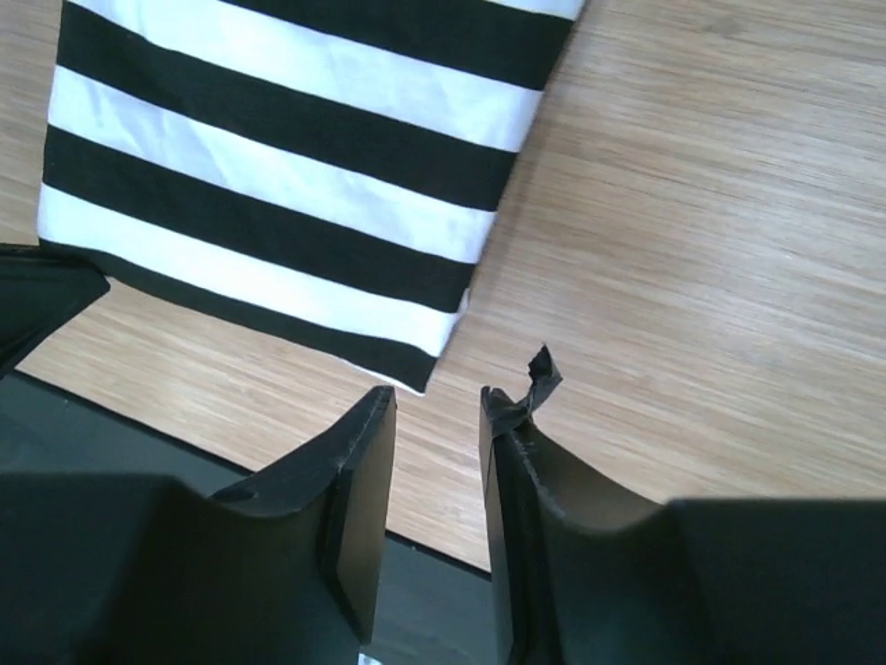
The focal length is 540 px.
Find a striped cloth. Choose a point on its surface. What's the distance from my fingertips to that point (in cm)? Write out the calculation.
Where the fingertips would meet: at (434, 397), depth ≈ 14.9 cm
Striped cloth: at (287, 166), depth ≈ 18.5 cm
Ahead = object depth - fingertip depth = 18.5 - 14.9 = 3.6 cm
Right of the fingertips ≈ -5.1 cm
Down from the fingertips ≈ -7.4 cm
Total distance = √(ahead² + right² + down²) = √(3.6² + (-5.1)² + (-7.4)²) = 9.7 cm
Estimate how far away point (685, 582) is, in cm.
3.3
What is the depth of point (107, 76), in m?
0.177
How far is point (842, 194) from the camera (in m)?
0.153
